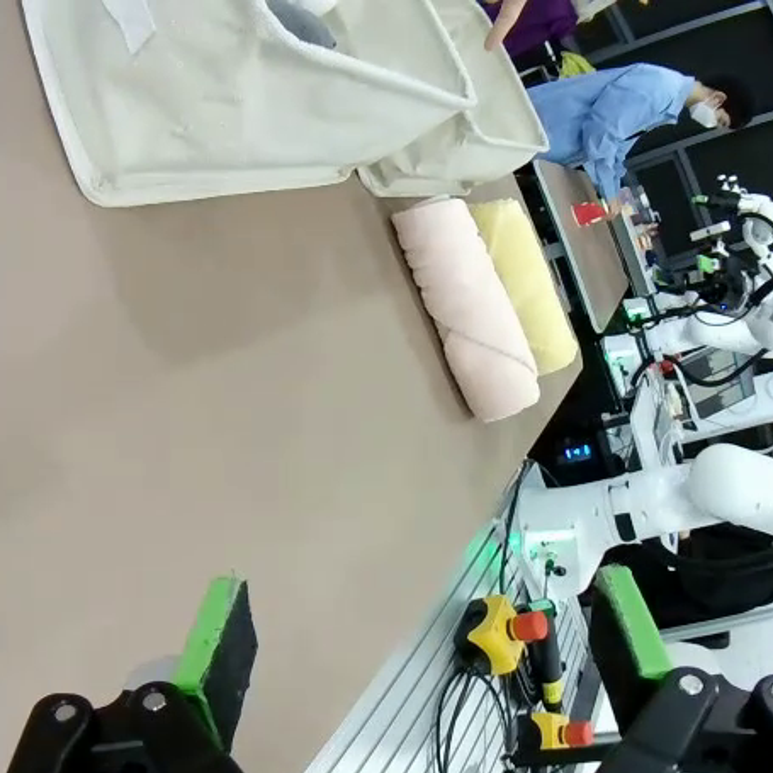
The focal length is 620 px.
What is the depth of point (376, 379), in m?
0.467
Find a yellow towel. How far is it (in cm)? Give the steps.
Location: (525, 272)
Endpoints: (494, 201), (564, 367)
Size in pixels = √((564 − 494)² + (367 − 201)²) = 180 px
Physical size ≈ 21.0 cm
Depth = focal length × physical size ÷ size in pixels = 620 × 21.0 ÷ 180 = 72.3 cm
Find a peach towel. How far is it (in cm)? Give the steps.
Location: (466, 306)
Endpoints: (426, 200), (512, 415)
Size in pixels = √((512 − 426)² + (415 − 200)²) = 232 px
Physical size ≈ 21.2 cm
Depth = focal length × physical size ÷ size in pixels = 620 × 21.2 ÷ 232 = 56.7 cm
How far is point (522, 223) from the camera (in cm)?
68.6
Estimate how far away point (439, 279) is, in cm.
54.8
